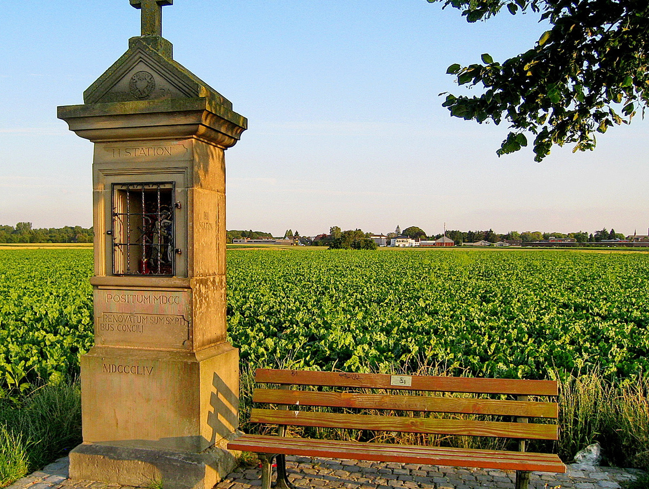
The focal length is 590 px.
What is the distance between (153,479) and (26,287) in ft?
60.8

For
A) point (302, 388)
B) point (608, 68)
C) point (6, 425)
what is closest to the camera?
point (608, 68)

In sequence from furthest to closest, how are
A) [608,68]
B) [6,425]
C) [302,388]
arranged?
[302,388], [6,425], [608,68]

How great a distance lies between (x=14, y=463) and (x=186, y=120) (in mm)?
3070

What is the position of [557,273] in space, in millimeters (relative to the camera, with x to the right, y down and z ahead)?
(12713, 1556, 32648)

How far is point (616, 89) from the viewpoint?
14.9 feet

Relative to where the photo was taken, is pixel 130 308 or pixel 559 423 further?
pixel 559 423

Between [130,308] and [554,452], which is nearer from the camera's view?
[130,308]

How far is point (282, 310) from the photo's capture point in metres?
14.1

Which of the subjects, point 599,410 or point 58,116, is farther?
point 599,410

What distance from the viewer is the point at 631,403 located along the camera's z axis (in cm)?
582

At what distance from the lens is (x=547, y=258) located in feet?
186

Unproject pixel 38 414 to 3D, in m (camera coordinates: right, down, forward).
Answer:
(-2.78, 1.66, 5.63)

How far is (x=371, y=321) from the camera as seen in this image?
12259 mm

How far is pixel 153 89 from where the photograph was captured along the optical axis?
465cm

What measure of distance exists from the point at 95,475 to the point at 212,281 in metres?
1.78

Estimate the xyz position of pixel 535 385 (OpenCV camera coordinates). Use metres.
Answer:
(1.52, 1.02, 4.33)

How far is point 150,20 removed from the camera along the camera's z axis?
15.8 feet

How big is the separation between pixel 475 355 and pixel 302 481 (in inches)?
200

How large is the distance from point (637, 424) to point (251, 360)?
5.26 metres

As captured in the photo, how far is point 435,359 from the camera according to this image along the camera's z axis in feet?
31.0

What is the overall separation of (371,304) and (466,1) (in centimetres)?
1343

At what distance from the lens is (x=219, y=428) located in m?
4.84
